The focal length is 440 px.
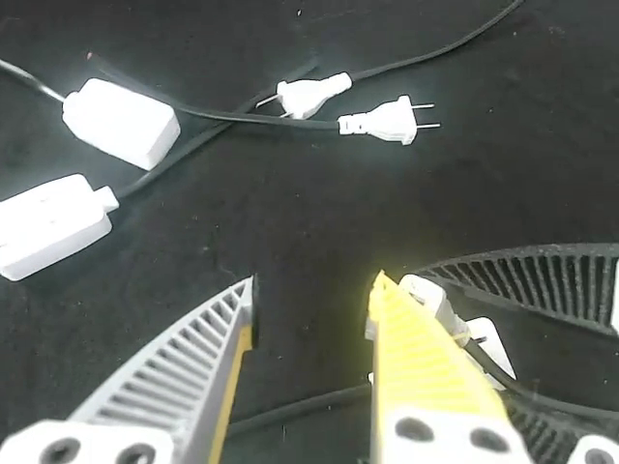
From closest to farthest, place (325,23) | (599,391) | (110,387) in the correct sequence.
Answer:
1. (110,387)
2. (599,391)
3. (325,23)

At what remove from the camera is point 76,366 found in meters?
0.19

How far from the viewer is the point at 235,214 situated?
216 millimetres

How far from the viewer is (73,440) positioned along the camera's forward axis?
69 mm

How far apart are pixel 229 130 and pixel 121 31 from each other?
0.09 m

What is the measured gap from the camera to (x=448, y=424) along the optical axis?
0.07 m

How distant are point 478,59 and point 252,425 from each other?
0.23 metres

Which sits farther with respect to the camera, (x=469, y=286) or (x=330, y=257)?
(x=330, y=257)

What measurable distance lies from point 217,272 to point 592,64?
0.814 feet

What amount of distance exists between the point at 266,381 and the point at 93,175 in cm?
13.1

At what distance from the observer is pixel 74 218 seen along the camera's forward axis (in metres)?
0.19

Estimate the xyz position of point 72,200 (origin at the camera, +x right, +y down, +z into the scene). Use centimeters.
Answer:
(-10.0, -1.0, 19.6)

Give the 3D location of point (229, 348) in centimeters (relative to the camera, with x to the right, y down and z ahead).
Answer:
(-1.5, 2.8, 9.9)

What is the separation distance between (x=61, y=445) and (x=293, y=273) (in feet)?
0.47

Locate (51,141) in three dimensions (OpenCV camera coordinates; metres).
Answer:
(-0.126, -0.042, 0.226)

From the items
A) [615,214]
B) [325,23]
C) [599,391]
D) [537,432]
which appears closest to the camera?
[537,432]

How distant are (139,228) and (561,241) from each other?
20.6 centimetres

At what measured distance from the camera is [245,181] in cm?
22.3

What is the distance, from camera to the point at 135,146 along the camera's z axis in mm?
207

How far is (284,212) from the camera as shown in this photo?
218 mm

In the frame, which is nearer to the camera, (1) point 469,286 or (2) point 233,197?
(1) point 469,286

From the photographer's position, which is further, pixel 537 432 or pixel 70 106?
pixel 70 106

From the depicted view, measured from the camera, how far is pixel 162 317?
0.646 feet
